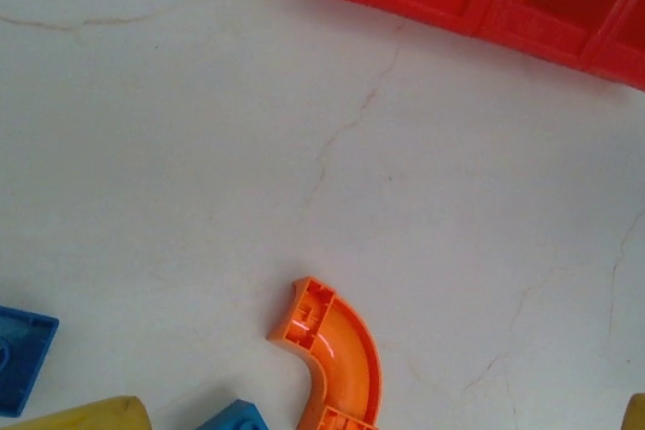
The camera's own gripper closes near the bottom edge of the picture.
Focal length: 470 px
What's the fingertip-to-target distance if the target is the blue brick at [22, 335]? I need it in inches. Answer in JSON.
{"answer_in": 5.3}
left or right of the gripper, the orange curved plastic brick at [321, 329]? Answer in JSON.
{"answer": "left"}
How far forward is the orange curved plastic brick at [321, 329], measured from the fingertips along where the gripper points? I need it in inches. Answer in JSON.
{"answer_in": 4.5}
